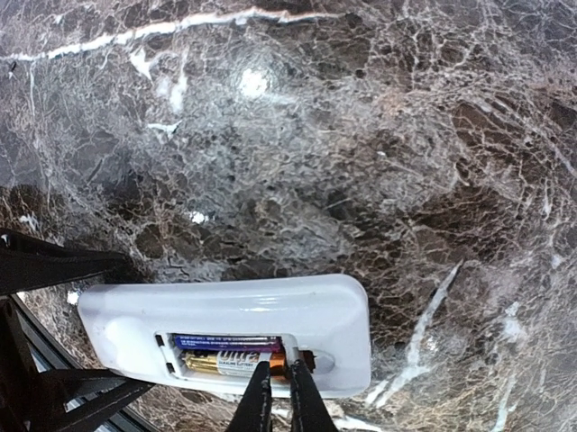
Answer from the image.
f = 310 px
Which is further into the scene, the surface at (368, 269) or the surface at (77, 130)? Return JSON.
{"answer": "surface at (77, 130)"}
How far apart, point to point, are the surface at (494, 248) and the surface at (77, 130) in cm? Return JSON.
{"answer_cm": 19.7}
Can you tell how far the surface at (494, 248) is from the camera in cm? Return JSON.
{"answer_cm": 8.9}
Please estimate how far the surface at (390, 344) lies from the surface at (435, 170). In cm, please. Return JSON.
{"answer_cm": 6.6}
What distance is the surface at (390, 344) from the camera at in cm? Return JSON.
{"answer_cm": 10.5}
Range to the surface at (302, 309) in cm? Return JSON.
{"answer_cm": 9.2}
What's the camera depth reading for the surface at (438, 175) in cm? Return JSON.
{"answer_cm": 9.2}
